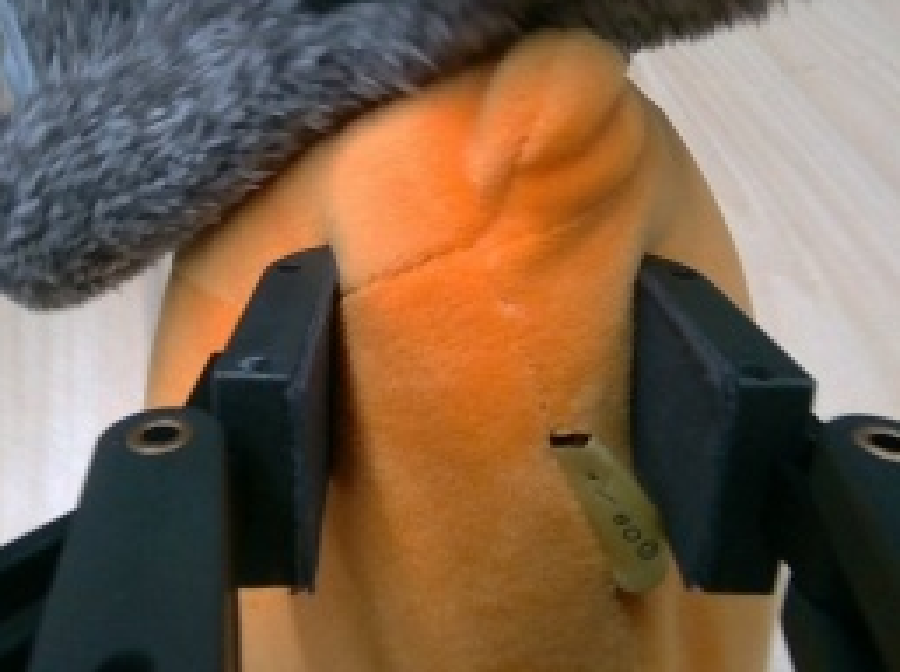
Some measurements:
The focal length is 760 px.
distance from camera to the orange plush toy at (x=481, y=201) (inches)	4
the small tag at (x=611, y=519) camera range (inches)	3
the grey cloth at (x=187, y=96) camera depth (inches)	4
